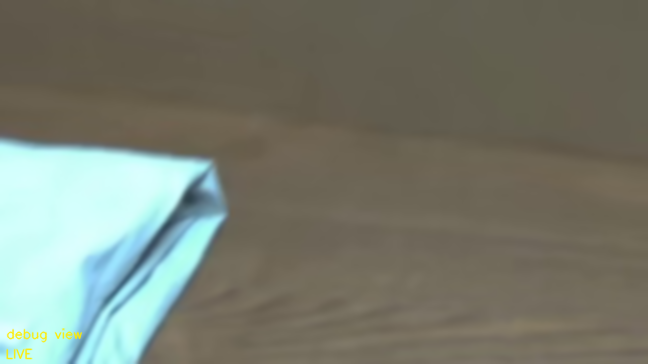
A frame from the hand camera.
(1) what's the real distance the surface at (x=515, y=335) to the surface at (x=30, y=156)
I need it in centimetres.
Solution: 29.8 centimetres
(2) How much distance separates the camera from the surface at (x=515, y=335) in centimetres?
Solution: 37.3 centimetres
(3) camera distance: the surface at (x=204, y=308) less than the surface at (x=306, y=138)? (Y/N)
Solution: Y
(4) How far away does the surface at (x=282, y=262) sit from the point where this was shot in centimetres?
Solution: 41.8 centimetres
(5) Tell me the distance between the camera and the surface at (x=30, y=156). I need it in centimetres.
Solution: 40.8 centimetres
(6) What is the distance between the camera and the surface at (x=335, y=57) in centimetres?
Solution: 57.8 centimetres
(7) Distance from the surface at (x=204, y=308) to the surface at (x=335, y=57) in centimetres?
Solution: 27.8 centimetres
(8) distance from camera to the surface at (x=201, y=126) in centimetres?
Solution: 58.1 centimetres
